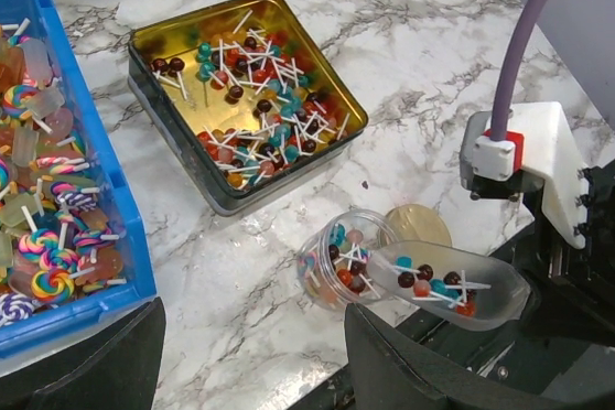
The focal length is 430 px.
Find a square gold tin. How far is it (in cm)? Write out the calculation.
Position in the image: (248, 93)
Endpoints: (165, 140), (312, 41)
Size in the image = sqrt((312 - 165)^2 + (140 - 41)^2) = 177 px
True size: about 17.8 cm
Distance = focal length * true size / size in the image = 430 * 17.8 / 177 = 43.2 cm
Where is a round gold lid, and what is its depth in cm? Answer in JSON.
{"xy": [416, 223], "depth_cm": 46.0}
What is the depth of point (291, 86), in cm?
45.4
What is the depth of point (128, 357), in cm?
11.1
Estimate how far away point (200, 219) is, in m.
0.394
